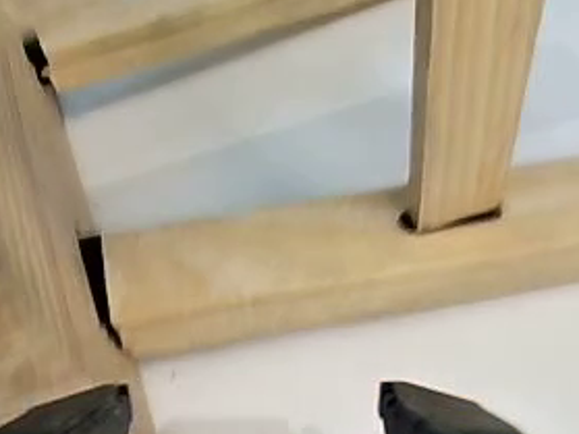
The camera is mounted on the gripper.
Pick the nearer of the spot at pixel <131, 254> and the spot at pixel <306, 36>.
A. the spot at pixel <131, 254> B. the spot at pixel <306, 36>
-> A. the spot at pixel <131, 254>
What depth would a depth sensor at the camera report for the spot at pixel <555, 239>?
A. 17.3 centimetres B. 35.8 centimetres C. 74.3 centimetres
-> A. 17.3 centimetres
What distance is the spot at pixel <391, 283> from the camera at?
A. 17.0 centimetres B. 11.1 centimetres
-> A. 17.0 centimetres
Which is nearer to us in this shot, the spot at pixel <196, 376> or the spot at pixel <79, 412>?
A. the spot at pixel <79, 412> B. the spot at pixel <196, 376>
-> A. the spot at pixel <79, 412>
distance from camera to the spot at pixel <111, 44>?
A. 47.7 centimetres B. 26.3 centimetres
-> B. 26.3 centimetres
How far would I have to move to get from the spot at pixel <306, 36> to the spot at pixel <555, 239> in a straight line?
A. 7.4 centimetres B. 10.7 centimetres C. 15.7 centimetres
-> C. 15.7 centimetres
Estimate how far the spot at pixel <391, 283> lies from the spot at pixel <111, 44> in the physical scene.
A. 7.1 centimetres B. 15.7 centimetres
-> B. 15.7 centimetres
